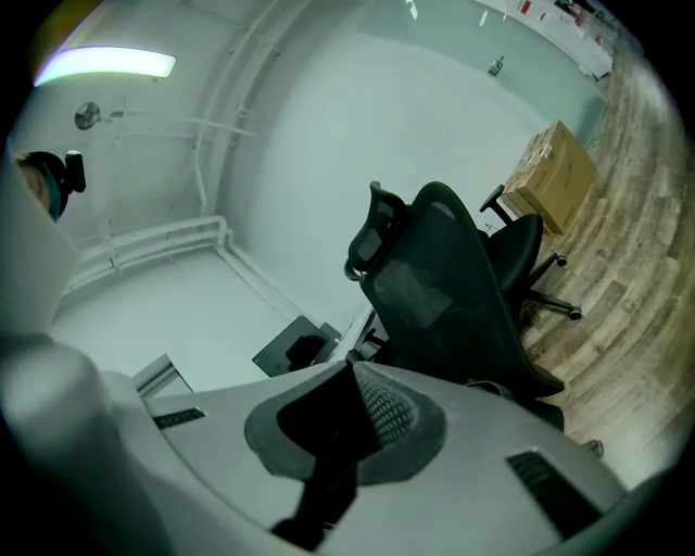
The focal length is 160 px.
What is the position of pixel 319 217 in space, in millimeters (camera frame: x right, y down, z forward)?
(-302, -642, 1620)

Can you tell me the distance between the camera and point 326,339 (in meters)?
1.525

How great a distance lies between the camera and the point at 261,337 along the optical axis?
1.449 meters

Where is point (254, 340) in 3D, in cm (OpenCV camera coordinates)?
(-90.1, 58.0, 139.1)

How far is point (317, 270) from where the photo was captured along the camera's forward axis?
5.869ft

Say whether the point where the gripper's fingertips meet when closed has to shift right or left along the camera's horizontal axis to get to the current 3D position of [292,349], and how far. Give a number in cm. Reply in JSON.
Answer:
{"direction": "left", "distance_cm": 46.4}

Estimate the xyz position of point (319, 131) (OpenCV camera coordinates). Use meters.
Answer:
(-0.302, -1.527, 1.342)

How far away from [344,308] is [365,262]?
123.5 centimetres

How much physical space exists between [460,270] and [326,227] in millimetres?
1483

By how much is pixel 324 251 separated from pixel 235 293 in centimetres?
112.8

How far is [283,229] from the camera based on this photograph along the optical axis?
1797mm

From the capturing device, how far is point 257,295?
1.789 metres

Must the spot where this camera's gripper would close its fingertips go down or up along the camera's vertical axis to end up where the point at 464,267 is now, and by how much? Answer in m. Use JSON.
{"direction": "up", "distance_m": 0.079}

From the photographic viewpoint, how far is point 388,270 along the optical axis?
563mm

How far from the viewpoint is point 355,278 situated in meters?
1.064

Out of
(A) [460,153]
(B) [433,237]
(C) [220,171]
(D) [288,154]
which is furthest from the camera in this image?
(C) [220,171]

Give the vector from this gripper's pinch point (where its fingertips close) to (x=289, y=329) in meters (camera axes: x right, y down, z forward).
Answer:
(-0.517, 0.385, 1.258)

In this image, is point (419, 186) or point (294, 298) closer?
point (419, 186)

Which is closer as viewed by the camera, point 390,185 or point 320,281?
point 390,185

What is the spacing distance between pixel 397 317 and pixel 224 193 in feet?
9.525

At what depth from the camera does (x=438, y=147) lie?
1.065m

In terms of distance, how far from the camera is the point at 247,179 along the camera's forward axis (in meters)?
1.789

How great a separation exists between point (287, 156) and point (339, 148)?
2.113 ft

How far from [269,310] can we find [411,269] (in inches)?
67.20

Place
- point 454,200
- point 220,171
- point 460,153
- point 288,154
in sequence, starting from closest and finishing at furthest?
point 454,200
point 460,153
point 288,154
point 220,171

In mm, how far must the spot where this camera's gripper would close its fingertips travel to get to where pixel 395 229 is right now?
444
